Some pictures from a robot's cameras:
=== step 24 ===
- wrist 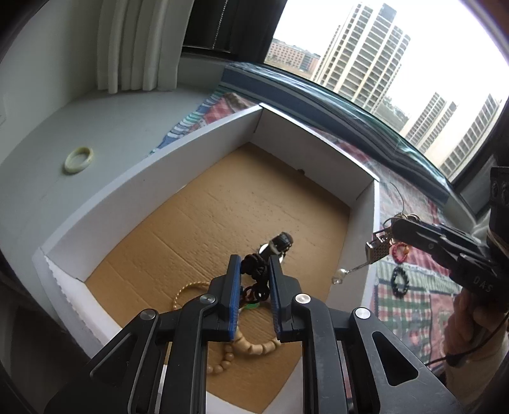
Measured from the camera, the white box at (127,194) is 19.5 cm away.
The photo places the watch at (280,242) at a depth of 22.5 cm.
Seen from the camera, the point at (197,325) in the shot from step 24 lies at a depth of 6.1 cm.
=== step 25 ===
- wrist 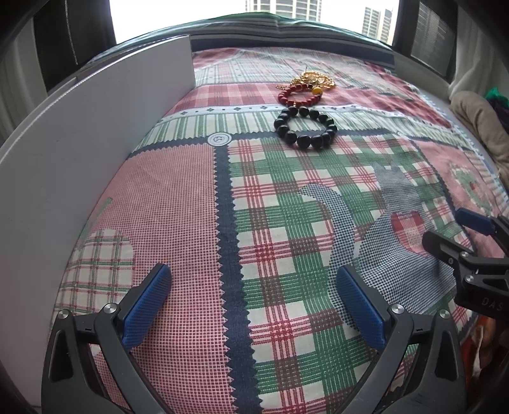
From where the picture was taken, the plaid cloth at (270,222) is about 12.8 cm away.
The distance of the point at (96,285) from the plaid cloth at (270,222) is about 12.9 cm.
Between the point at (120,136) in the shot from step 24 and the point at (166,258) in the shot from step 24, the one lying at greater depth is the point at (120,136) in the shot from step 24.
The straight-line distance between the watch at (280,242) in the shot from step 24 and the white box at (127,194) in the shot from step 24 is 18.8 cm.
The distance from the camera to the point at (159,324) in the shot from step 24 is 6.4 cm.
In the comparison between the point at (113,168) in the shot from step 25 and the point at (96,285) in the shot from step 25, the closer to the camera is the point at (96,285) in the shot from step 25.
